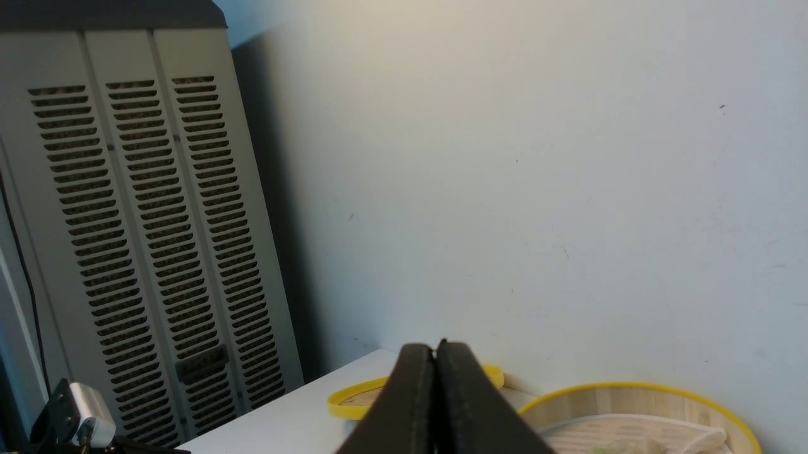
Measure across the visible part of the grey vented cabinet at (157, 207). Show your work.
Real size ≈ 43.7 cm
Edges: (22, 238), (261, 184)
Size in pixels = √((261 − 22)² + (238 − 184)²) = 245 px
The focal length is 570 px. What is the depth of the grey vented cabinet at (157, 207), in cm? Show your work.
Distance from the camera = focal length × real size ÷ size in pixels = 570 × 43.7 ÷ 245 = 101.7 cm
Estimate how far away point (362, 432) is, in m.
0.082
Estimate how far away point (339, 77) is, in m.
1.015
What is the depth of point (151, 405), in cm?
107.8
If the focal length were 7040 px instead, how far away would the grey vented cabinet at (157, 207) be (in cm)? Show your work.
Distance from the camera = focal length × real size ÷ size in pixels = 7040 × 43.7 ÷ 245 = 1255.7 cm
